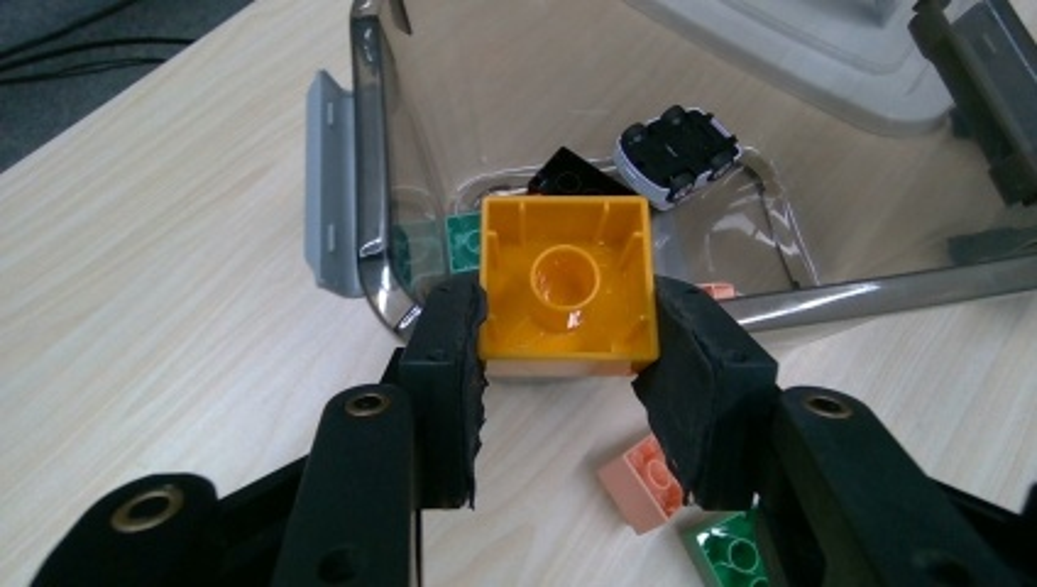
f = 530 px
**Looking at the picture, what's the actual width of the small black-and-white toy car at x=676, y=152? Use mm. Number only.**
45

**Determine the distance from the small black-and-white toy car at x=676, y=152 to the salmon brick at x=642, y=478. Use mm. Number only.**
158

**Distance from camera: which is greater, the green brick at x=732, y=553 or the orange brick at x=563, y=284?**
green brick

